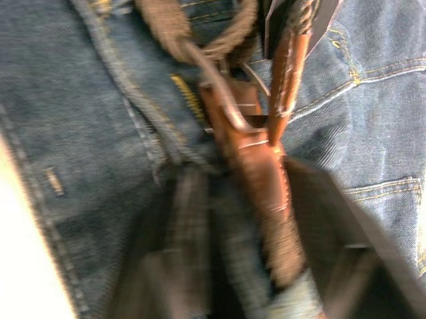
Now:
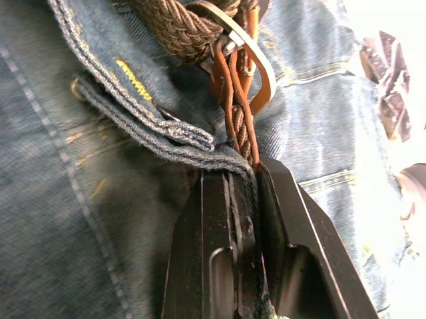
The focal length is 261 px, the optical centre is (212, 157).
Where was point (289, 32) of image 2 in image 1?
[364, 25]
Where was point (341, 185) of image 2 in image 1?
[403, 193]
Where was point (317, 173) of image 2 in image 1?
[377, 178]
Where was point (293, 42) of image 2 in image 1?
[368, 35]
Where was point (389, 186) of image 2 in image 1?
out of view
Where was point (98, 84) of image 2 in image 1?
moved
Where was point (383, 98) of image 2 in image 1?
out of view
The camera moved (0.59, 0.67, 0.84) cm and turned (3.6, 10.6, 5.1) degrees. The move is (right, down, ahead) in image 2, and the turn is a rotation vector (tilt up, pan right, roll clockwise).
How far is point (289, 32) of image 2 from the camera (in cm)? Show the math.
Match in image 1: (364, 25)
Lens distortion: small
Without the rotation = (364, 25) rotated by (-3.6, -10.6, -5.1) degrees = (292, 45)
Shift in y = 45 - 32 = 13 px
Pixels from centre = 45 - 157 = -112 px
Depth = (focal length * move down - pixels from centre * move ahead) / shift = (261 * 0.67 - (-112) * 0.84) / 13 = (174.87 - (-94.08)) / 13 = 268.95 / 13 = 20.7 cm
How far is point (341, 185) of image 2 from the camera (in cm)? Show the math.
Match in image 1: (403, 193)
Lens distortion: small
Without the rotation = (403, 193) rotated by (-3.6, -10.6, -5.1) degrees = (341, 192)
Shift in y = 192 - 185 = 7 px, too small to triangulate
Depth by eye ~ 20.7 cm
